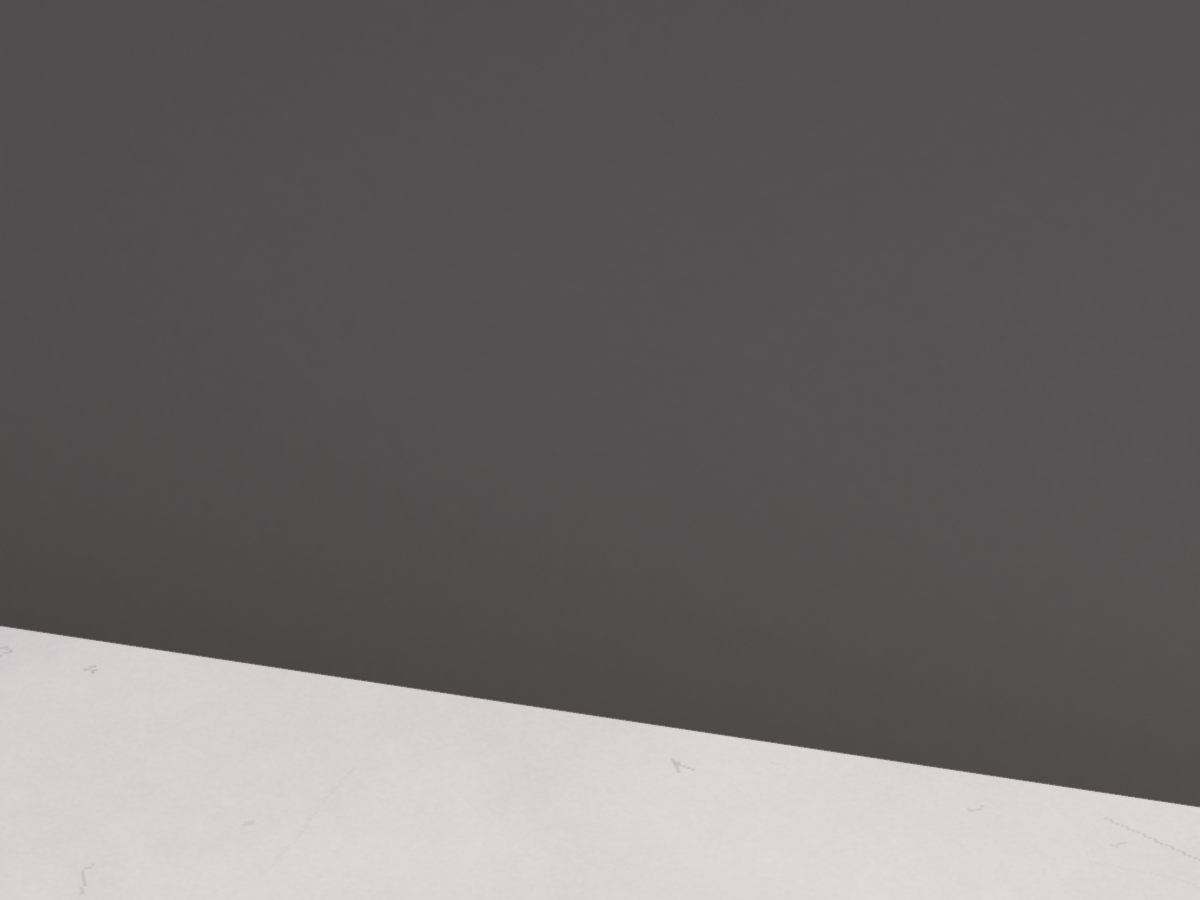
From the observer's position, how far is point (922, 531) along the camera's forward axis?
37.0 cm

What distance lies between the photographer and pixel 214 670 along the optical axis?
0.41 metres

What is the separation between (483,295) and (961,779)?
8.8 centimetres

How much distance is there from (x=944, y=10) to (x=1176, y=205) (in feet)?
0.11

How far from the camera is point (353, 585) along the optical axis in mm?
399

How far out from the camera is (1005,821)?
14.89 inches

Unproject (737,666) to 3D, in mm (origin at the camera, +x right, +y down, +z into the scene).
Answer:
(18, 28, 388)

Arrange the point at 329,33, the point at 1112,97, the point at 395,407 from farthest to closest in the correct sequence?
the point at 395,407
the point at 329,33
the point at 1112,97

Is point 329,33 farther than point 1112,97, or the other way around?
point 329,33

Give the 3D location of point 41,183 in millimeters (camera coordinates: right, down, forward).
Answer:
(-71, -34, 379)

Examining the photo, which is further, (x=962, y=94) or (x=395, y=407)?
(x=395, y=407)

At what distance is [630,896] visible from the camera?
36.7cm

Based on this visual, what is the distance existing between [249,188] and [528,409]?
4.4 centimetres

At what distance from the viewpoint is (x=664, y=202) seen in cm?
35.7

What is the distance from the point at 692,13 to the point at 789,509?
0.07m

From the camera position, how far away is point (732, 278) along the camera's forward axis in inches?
14.16

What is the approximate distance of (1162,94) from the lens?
333 mm

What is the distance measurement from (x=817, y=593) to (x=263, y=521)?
7.5 centimetres

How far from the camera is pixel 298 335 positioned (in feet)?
1.25

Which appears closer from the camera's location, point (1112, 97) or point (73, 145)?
point (1112, 97)

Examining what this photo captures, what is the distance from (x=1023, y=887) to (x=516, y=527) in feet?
0.26

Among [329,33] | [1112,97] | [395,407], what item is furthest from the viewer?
[395,407]

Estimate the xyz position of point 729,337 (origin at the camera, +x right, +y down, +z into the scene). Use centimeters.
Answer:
(1.6, -1.4, 36.4)
